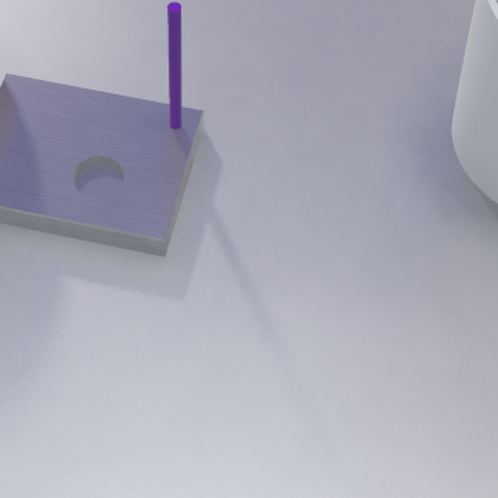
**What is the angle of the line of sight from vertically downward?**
33 deg.

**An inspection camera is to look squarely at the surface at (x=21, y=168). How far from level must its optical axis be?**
90 deg.

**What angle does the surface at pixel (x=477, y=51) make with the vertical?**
4 deg.

